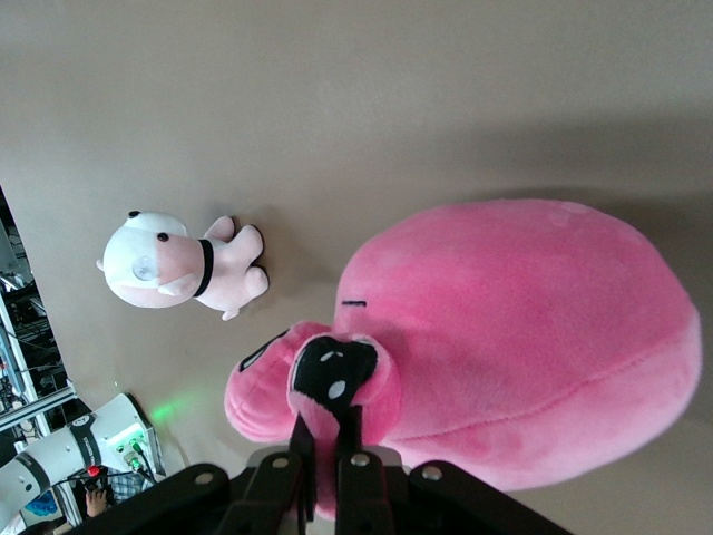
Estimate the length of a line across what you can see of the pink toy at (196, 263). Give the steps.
Actual size ≈ 18.3 cm
Opposite edges: (106, 249), (265, 275)
Apparent size = √((265 − 106)² + (275 − 249)²) = 161 px
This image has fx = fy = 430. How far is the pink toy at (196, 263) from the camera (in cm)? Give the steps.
Depth = focal length × actual size / apparent size = 430 × 18.3 / 161 = 48.9 cm
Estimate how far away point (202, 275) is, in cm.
50.6
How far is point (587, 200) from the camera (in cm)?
30.0
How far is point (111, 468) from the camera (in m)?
1.11
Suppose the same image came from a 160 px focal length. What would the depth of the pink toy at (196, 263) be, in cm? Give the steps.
Depth = focal length × actual size / apparent size = 160 × 18.3 / 161 = 18.2 cm
